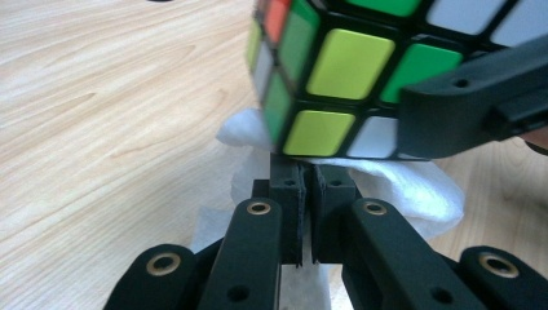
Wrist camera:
Looking at this photo, is the white tissue seen at column 402, row 187 or the cube seen at column 336, row 66 farther from where the picture was taken?

white tissue

Please compare the point at column 347, row 256 and the point at column 490, row 220 and say which is nearer to the camera.

point at column 347, row 256

What's the distance from my viewpoint to the point at column 306, row 226? (Unit: millimeters)

102

